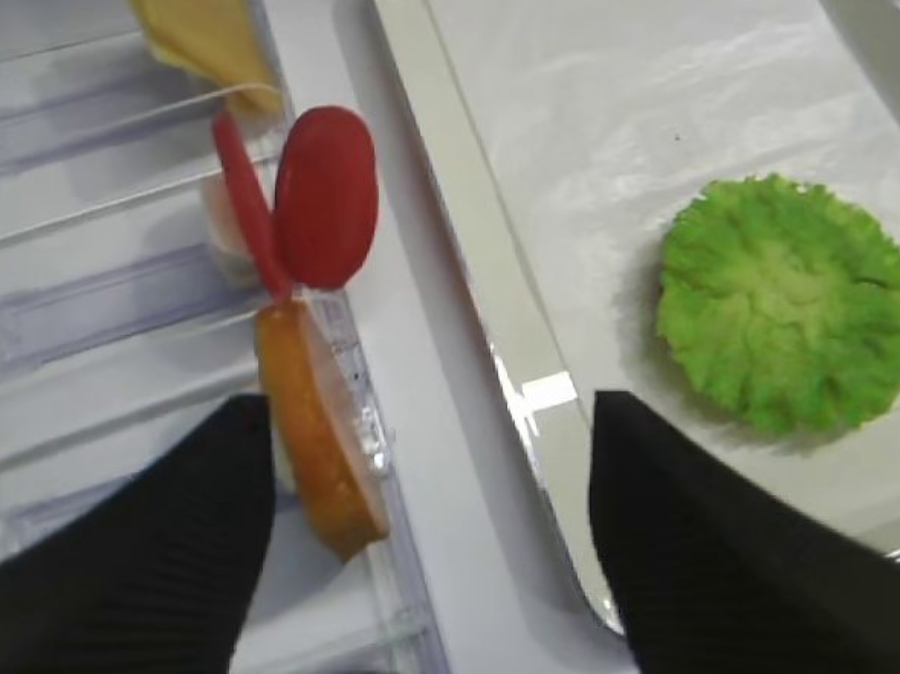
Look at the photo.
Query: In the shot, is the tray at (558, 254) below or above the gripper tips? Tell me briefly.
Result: In the shot, the tray at (558, 254) is above the gripper tips.
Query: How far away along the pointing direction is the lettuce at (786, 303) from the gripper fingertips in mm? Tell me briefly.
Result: That'd be 197 millimeters.
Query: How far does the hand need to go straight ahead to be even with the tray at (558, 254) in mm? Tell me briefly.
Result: 237 millimeters from the fingertips.
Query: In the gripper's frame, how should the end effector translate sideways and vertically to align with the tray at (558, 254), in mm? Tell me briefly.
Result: Shift 65 millimeters right and 54 millimeters down.
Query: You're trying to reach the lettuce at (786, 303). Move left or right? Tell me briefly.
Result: The lettuce at (786, 303)? right.
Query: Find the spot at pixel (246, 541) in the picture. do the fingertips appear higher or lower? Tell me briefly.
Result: In the picture, the fingertips appear higher than the spot at pixel (246, 541).
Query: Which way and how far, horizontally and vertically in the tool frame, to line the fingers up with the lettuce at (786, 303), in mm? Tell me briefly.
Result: Move the gripper 158 millimeters right and 63 millimeters down.
